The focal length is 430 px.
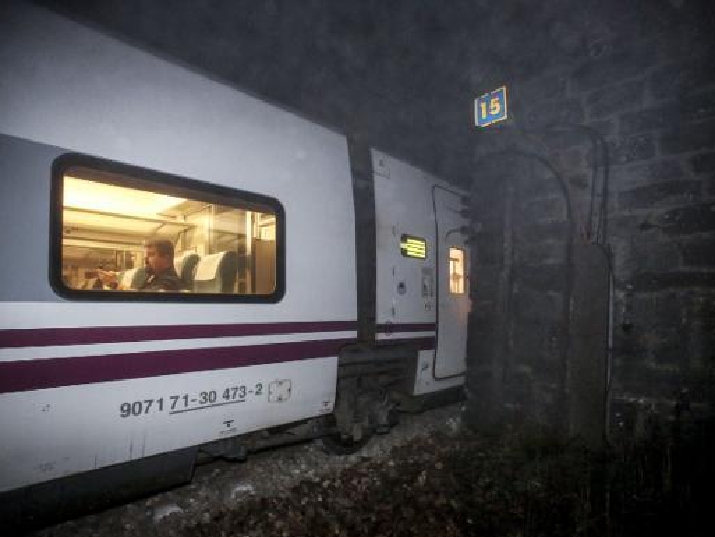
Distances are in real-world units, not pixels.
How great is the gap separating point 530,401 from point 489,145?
10.4 feet

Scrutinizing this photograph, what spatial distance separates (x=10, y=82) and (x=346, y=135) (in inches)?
105

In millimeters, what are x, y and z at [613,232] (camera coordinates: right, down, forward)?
(2679, -379, 4361)

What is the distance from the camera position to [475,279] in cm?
555

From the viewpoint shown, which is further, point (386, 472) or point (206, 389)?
point (386, 472)

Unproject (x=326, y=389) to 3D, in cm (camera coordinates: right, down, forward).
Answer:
(-28, 111, 397)

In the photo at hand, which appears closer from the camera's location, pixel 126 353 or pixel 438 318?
pixel 126 353

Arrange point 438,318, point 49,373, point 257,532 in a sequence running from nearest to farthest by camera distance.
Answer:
point 49,373 < point 257,532 < point 438,318

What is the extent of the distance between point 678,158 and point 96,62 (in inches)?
192

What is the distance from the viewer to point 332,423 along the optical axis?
4213 mm

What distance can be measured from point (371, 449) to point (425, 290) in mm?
1906

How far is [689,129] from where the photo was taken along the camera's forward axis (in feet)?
12.9

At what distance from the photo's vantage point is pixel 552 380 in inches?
183

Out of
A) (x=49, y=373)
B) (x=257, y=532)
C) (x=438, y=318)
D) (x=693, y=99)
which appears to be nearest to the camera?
(x=49, y=373)

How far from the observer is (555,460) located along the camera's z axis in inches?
153

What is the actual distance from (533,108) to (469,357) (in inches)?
126

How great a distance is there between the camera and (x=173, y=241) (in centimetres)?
394

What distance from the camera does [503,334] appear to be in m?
5.08

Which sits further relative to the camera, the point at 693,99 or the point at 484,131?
the point at 484,131

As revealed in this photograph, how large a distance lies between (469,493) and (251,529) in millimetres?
1750

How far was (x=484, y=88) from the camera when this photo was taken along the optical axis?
5.42m

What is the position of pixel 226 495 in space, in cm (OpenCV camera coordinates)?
(-107, 187, 360)

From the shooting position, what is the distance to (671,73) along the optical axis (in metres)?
4.07
